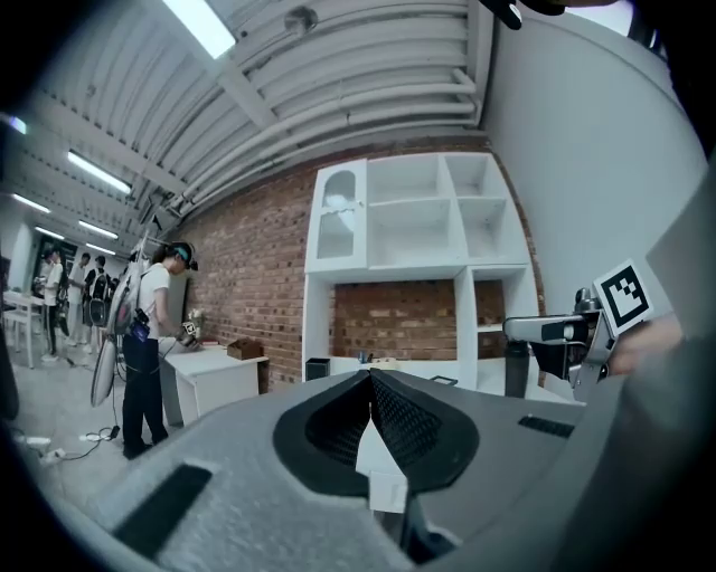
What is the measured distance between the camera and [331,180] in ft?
2.720

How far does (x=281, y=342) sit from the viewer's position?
3.537ft

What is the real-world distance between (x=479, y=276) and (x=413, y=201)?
45.7 cm

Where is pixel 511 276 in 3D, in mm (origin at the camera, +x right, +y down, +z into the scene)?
(692, -44, 635)

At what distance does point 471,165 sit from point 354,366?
4.220ft

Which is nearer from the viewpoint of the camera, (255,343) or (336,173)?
(336,173)

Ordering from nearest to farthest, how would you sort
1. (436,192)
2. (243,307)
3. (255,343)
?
(436,192), (255,343), (243,307)

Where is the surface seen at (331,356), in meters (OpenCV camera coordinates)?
(-0.174, 0.403, 0.906)

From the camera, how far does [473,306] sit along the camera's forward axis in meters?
0.562

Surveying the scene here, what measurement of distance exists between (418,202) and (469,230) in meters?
0.368

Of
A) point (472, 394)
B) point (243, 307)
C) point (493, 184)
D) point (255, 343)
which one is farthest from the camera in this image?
point (243, 307)

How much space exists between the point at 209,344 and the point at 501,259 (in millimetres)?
2046

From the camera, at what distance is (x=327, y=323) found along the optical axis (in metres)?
0.912

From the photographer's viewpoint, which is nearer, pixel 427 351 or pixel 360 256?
pixel 360 256

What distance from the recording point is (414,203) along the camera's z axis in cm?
71.5

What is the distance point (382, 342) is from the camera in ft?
2.986

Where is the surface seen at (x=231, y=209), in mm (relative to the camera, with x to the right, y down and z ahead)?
(-1540, -899, 1589)

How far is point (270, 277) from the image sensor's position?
120.8 centimetres

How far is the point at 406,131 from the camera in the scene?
3.693ft

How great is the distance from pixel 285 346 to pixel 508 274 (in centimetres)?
134.8

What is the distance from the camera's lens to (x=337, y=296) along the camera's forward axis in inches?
40.52

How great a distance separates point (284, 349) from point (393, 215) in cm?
108.2
